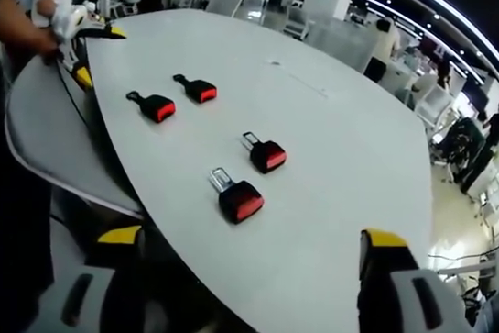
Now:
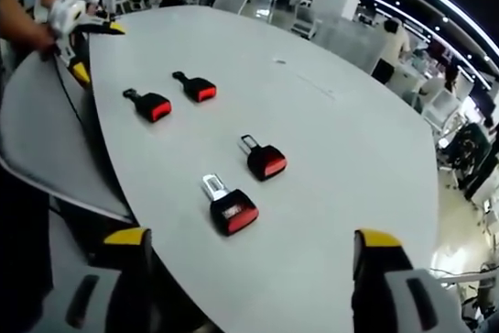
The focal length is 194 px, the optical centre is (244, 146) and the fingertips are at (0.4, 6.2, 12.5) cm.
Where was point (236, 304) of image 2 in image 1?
[247, 289]
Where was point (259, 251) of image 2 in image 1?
[266, 238]
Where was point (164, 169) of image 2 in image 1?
[172, 165]
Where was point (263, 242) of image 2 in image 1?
[268, 231]
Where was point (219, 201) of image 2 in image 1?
[226, 192]
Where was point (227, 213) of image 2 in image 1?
[234, 203]
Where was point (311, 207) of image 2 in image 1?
[311, 198]
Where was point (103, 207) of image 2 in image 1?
[116, 203]
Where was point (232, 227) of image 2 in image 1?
[240, 216]
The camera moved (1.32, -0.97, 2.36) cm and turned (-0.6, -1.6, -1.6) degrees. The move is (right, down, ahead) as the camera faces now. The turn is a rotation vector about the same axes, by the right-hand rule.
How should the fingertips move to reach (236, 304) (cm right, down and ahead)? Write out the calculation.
Match in image 1: (247, 289)
Lens distortion: too large to triangulate
Estimated depth ~ 16.4 cm
Right of the camera ~ -0.8 cm
Down from the camera ~ 17.7 cm
From the fingertips = (right, down, depth) - fingertips = (-0.8, 17.7, 16.4) - (0.4, 6.2, 12.5) = (-1.2, 11.5, 3.9) cm
If I closed now, would that point be between the fingertips? no
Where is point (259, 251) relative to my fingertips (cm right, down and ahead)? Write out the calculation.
Match in image 1: (266, 238)
Lens distortion: too large to triangulate
Estimated depth ~ 21.5 cm
Right of the camera ~ 1.9 cm
Down from the camera ~ 13.1 cm
From the fingertips = (right, down, depth) - fingertips = (1.9, 13.1, 21.5) - (0.4, 6.2, 12.5) = (1.5, 6.9, 9.0) cm
If I closed now, would that point be between the fingertips? no
